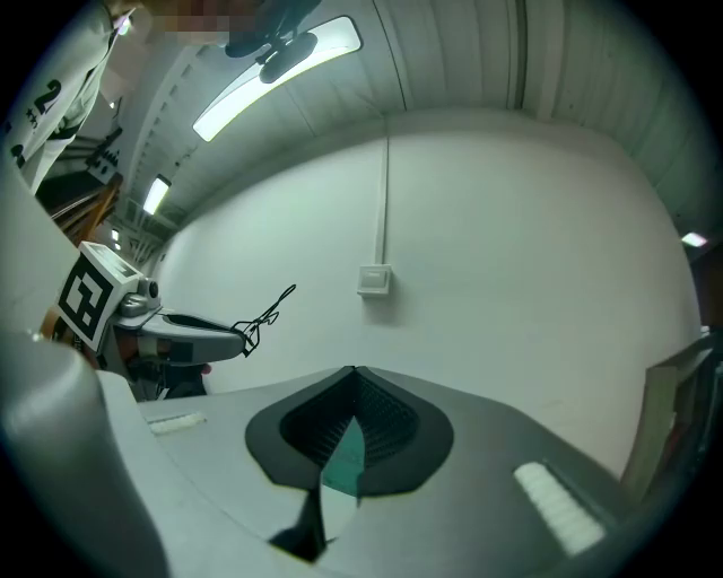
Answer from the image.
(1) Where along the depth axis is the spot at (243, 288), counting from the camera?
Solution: ~0.694 metres
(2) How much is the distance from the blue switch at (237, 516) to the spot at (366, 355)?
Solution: not in frame
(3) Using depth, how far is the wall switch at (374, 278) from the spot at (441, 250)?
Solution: ~0.210 metres
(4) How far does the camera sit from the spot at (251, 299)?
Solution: ~0.649 metres
